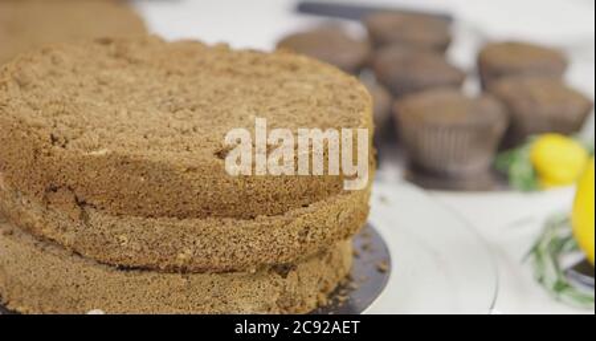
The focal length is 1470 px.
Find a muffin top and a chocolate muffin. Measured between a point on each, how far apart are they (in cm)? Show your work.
Muffin top: pixel (449, 109), depth ≈ 94.5 cm
Chocolate muffin: pixel (450, 132), depth ≈ 93.3 cm
Difference in the image plane ≈ 1.5 cm
Depth difference = 94.5 - 93.3 = 1.2 cm
Straight-line distance = sqrt(difference in the image plane^2 + depth difference^2) = sqrt(1.5^2 + 1.2^2) = 1.9 cm
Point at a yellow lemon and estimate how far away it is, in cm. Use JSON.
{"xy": [584, 212], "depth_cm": 78.1}
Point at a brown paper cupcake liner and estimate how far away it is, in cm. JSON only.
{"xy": [452, 147], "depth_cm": 93.8}
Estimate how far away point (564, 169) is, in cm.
91.3
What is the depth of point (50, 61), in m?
0.773
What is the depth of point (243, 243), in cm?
70.4
